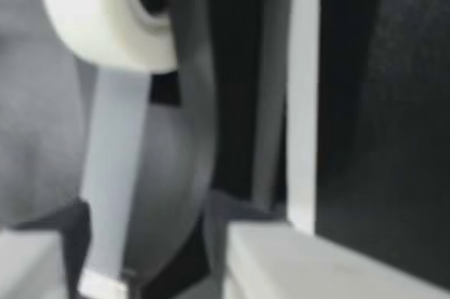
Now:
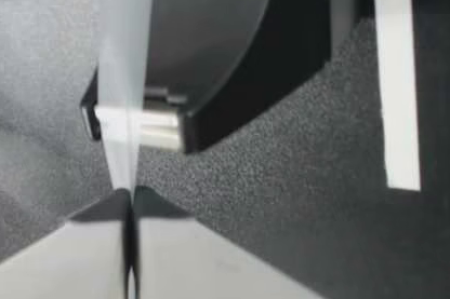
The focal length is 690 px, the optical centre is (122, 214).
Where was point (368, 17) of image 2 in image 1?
[281, 203]
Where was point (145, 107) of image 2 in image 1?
[104, 274]
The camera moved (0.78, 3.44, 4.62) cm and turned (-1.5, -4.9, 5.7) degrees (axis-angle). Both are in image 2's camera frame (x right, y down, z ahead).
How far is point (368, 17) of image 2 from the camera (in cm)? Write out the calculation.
In image 1: (281, 203)
Lens distortion: small
Corrected for the turn = (281, 203) rotated by (1.5, 4.9, -5.7) degrees = (342, 165)
Disparity in y = 165 - 17 = 148 px
Pixels from centre = 165 - 214 = -49 px
Depth = (focal length × move down - pixels from centre × move ahead) / disparity = (690 × 3.44 - (-49) × 4.62) / 148 = (2373.6 - (-226.38)) / 148 = 2599.98 / 148 = 17.6 cm
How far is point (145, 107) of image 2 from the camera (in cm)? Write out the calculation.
In image 1: (104, 274)
Lens distortion: small
Corrected for the turn = (104, 274) rotated by (1.5, 4.9, -5.7) degrees = (168, 255)
Disparity in y = 255 - 107 = 148 px
Pixels from centre = 255 - 214 = 41 px
Depth = (focal length × move down - pixels from centre × move ahead) / disparity = (690 × 3.44 - 41 × 4.62) / 148 = (2373.6 - 189.42) / 148 = 2184.18 / 148 = 14.8 cm
